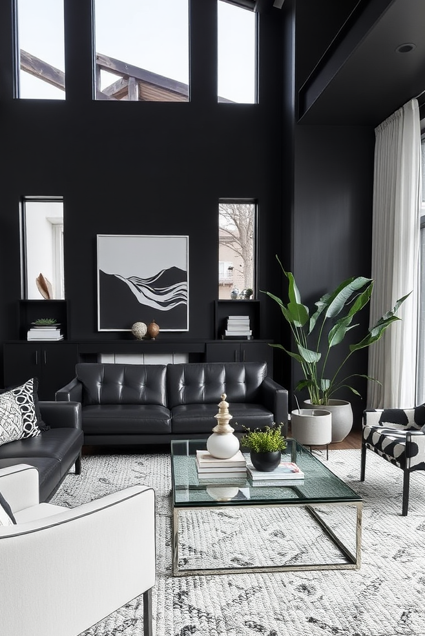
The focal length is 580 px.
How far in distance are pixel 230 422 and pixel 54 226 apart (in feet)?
12.1

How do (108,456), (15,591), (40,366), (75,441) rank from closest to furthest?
(15,591) < (75,441) < (108,456) < (40,366)

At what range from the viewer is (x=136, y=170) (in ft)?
22.6

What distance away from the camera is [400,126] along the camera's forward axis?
5671 millimetres

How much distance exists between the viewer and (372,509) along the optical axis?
11.5 feet

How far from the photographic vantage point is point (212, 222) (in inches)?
273

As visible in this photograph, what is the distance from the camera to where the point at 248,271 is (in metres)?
7.04

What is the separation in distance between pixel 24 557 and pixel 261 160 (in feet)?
20.0

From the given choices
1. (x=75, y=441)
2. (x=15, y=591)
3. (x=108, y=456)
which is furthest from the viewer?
(x=108, y=456)

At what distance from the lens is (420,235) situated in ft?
18.5

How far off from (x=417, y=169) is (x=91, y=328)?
12.6 feet

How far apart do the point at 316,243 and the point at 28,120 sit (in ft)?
11.6

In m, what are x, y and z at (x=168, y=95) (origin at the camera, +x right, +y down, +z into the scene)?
(-0.51, -2.59, 7.02)

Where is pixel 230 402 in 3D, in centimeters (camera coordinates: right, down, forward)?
(16, 77, 524)

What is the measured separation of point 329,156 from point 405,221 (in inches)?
49.0

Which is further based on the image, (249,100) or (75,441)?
(249,100)

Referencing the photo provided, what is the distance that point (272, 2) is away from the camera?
6745mm

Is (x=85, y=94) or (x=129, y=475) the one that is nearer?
(x=129, y=475)

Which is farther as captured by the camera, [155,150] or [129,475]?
[155,150]

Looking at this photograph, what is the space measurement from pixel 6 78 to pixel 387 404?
17.9 feet

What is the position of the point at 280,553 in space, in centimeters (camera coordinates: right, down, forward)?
(34, 117, 283)

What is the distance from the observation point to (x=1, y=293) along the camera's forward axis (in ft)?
22.1

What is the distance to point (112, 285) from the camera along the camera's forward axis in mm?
6813
